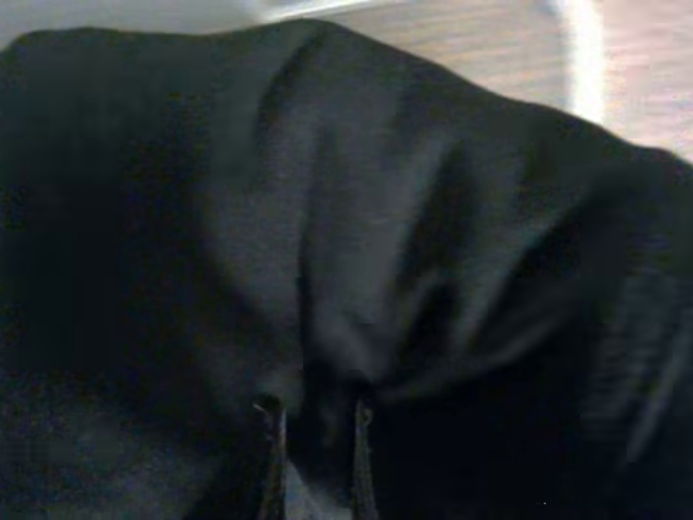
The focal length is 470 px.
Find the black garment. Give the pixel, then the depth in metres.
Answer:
[204,217], 0.133 metres

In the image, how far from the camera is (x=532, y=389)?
14.1 cm

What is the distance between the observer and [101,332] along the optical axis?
0.130 m

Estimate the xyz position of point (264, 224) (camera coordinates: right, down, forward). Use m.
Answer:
(-0.024, -0.010, 0.135)

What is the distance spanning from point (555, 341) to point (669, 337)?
0.034m

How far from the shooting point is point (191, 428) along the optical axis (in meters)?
0.131

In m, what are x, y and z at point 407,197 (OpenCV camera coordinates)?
(0.017, -0.018, 0.134)

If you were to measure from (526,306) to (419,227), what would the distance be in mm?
39

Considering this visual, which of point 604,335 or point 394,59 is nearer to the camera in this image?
point 394,59

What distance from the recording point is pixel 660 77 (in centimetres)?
12.7

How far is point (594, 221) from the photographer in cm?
14.2

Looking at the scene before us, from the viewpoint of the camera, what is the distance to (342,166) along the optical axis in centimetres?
13.4

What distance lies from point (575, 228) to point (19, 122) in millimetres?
162

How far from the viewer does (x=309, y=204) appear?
13.5cm

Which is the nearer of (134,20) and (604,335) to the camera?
(134,20)

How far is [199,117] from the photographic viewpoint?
0.429 feet

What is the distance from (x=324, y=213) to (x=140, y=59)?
2.70 inches
